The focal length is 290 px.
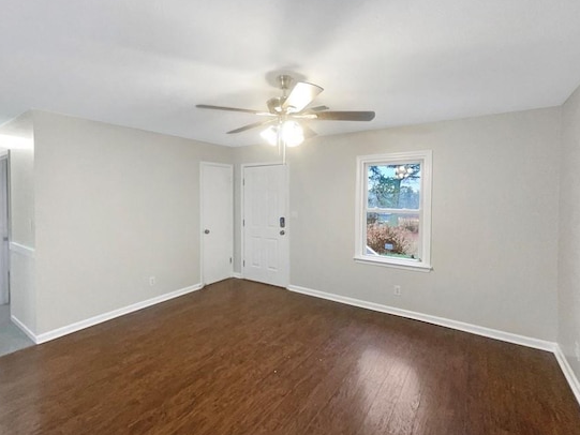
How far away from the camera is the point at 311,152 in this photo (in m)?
4.17

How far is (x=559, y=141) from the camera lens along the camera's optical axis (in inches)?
107

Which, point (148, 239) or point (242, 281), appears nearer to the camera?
point (148, 239)

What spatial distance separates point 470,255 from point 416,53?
93.0 inches

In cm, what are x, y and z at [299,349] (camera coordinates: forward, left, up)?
(281, -9, -128)

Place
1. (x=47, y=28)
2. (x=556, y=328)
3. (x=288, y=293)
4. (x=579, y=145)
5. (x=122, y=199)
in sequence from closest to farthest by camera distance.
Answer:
1. (x=47, y=28)
2. (x=579, y=145)
3. (x=556, y=328)
4. (x=122, y=199)
5. (x=288, y=293)

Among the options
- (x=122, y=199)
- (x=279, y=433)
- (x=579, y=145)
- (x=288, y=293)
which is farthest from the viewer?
(x=288, y=293)

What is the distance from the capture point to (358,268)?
388 centimetres

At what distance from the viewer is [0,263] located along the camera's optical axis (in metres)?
3.72

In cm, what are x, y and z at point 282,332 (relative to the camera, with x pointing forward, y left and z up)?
(314, 9, -125)

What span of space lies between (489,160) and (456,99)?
89 cm

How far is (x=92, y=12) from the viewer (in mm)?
1282

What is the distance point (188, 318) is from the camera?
3.45m

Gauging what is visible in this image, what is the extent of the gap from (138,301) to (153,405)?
6.47 ft

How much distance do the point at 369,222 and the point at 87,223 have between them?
343cm

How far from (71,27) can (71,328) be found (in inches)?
118

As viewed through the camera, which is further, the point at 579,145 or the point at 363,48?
the point at 579,145

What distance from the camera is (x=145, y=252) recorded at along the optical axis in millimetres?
3762

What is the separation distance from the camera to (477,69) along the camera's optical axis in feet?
6.35

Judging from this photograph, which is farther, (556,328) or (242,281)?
(242,281)

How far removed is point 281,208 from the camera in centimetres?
453

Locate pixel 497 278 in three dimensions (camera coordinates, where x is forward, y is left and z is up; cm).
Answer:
(306, -216, -62)

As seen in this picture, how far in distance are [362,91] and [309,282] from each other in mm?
2852
